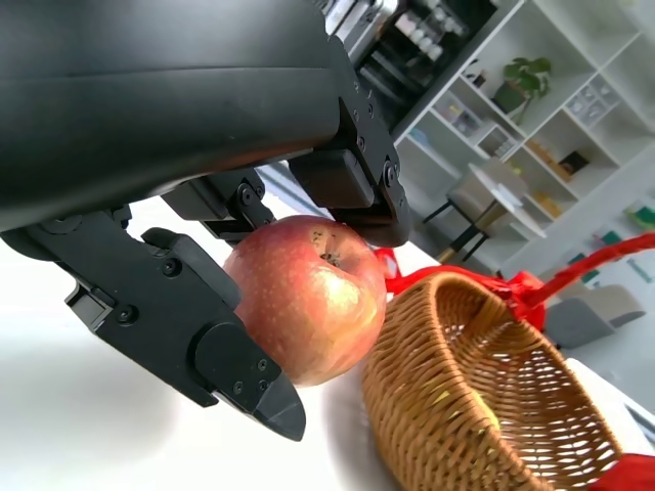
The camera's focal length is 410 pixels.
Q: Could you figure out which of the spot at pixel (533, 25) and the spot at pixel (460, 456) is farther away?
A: the spot at pixel (533, 25)
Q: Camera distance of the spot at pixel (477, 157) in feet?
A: 11.5 feet
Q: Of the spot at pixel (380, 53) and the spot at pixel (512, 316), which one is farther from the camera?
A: the spot at pixel (380, 53)
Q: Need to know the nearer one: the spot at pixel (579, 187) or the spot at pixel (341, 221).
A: the spot at pixel (341, 221)
